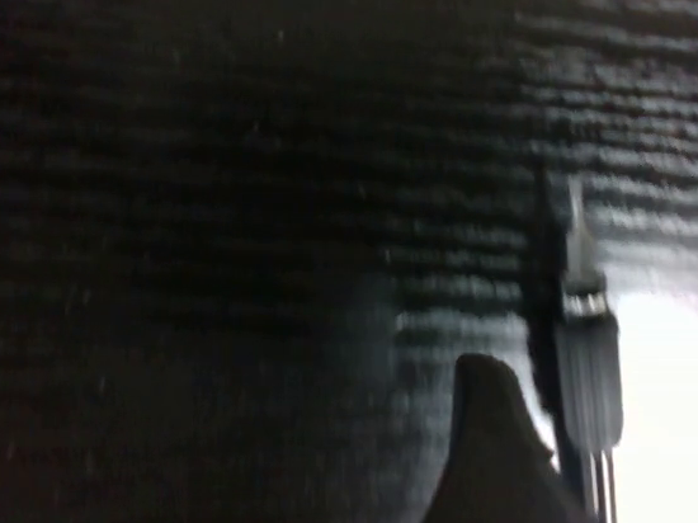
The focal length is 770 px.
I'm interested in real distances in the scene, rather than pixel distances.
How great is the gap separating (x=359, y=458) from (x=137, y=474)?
0.124ft

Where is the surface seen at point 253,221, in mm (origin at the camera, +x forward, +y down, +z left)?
(127, -7, 16)

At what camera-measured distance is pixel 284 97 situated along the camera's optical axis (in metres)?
0.124

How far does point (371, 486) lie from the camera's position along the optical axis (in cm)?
13.8

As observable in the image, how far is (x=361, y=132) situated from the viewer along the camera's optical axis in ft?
0.419

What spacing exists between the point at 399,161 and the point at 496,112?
1.9 centimetres

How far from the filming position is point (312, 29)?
122mm

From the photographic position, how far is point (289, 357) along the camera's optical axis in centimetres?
13.1

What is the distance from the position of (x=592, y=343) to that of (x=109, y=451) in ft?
0.274

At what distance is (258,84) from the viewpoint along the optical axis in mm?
123

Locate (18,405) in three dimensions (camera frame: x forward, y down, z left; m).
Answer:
(0.124, 0.023, 0.053)

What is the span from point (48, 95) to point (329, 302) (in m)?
0.055

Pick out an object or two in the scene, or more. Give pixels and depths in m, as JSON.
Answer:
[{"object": "driver", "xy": [586, 347], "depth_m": 0.135}]

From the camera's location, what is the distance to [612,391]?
0.446ft

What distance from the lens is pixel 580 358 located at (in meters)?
0.135
